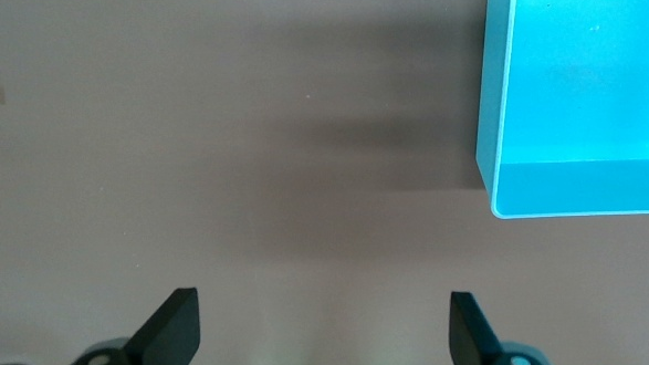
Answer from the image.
[request] how far left-right is the blue box at (593, 108) relative to the hand
Reply in plain English.
[reply] To be in line with the blue box at (593, 108), the fingertips should slide 276 mm right.
[request] distance camera the blue box at (593, 108)
Reply in plain English.
[reply] Measured from the camera, the blue box at (593, 108) is 470 mm away.
